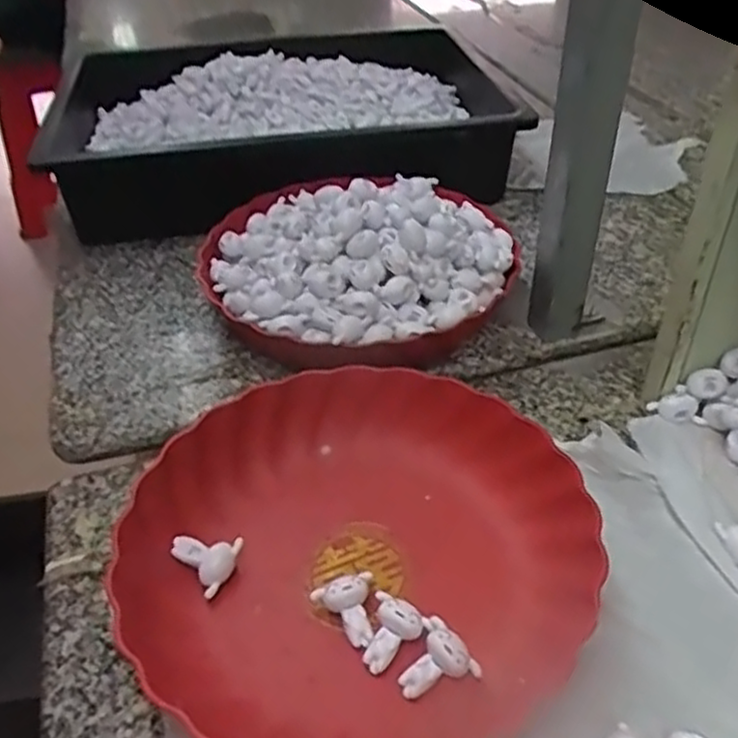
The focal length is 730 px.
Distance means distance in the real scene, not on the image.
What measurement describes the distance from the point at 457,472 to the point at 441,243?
176mm

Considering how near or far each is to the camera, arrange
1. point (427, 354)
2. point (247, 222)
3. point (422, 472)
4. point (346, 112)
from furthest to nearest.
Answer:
point (346, 112) → point (247, 222) → point (427, 354) → point (422, 472)

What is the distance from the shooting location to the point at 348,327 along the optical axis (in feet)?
1.632

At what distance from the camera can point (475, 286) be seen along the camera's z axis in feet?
1.820

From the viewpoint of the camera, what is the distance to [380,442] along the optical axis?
1.574 ft

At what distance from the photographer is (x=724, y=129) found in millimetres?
374

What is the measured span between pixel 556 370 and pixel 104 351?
34.8 centimetres

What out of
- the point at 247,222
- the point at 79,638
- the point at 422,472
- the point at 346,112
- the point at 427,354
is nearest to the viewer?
the point at 79,638

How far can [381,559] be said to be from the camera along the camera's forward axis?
41.8 centimetres

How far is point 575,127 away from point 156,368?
339 mm

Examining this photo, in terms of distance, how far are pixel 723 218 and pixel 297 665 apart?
1.075ft

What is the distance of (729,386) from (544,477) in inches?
5.53

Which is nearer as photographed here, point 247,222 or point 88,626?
point 88,626

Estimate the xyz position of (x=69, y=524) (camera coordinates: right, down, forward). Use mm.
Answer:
(-183, 95, 448)

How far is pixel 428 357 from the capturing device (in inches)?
21.00

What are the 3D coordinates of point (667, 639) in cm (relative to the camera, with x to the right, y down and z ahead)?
(15.2, 13.8, 37.3)

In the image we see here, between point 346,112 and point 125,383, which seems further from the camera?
point 346,112

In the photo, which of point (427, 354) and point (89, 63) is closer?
point (427, 354)

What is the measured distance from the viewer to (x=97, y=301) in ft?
2.052

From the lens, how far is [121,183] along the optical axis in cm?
63.9

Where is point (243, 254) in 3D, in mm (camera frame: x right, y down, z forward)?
(-100, -91, 586)

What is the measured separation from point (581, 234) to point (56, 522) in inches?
15.32

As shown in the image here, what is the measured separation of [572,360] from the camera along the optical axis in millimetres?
558
